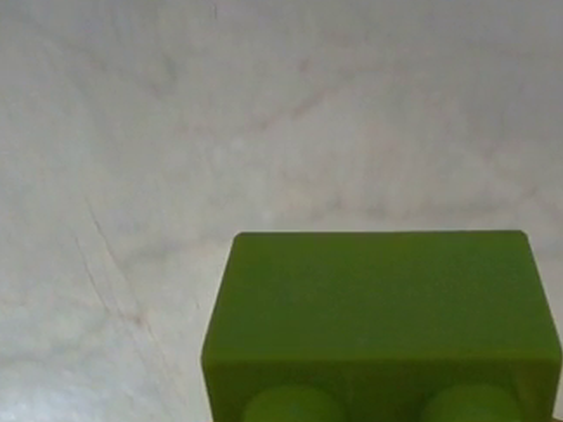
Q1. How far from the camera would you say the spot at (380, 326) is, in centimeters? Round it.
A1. 6

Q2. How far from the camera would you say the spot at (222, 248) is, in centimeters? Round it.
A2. 19

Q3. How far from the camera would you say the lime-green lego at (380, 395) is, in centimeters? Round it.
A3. 6

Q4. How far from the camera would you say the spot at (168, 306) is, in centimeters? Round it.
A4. 20

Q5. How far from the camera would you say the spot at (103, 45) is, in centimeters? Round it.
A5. 18

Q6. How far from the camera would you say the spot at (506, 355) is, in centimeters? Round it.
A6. 6

